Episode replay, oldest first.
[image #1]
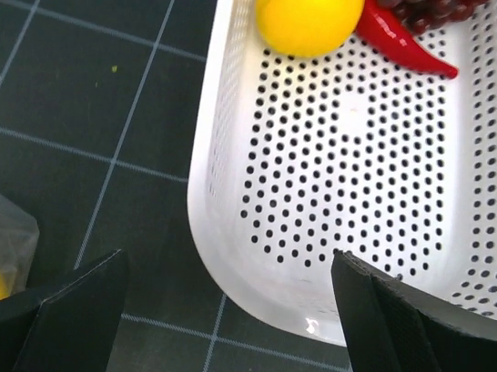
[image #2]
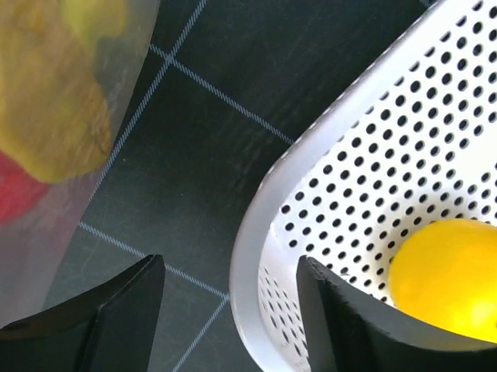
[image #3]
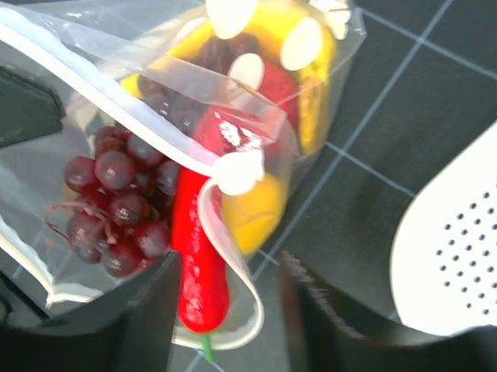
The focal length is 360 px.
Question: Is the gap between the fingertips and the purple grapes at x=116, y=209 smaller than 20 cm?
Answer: Yep

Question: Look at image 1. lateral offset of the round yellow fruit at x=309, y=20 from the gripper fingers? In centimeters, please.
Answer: Right 5.5 cm

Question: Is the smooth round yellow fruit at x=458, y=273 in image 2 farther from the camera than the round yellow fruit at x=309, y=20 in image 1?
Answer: Nope

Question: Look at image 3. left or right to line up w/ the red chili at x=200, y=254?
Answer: Left

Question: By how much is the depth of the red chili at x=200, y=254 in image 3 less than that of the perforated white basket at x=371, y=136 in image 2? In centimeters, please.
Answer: 3.5 cm

